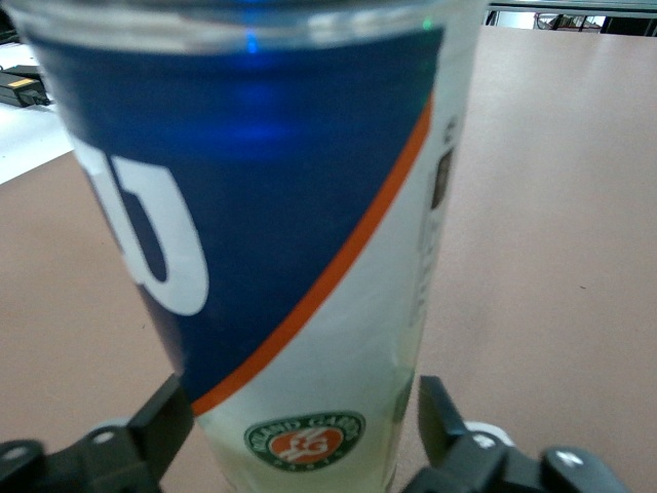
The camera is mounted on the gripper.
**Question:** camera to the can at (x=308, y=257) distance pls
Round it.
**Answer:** roughly 9 centimeters

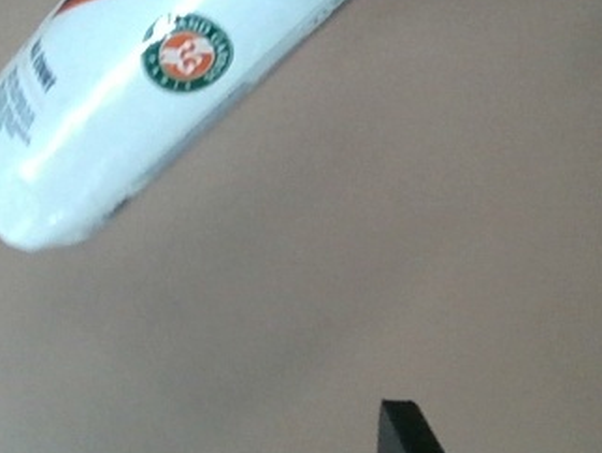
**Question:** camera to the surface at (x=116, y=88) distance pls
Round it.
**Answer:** roughly 24 centimeters

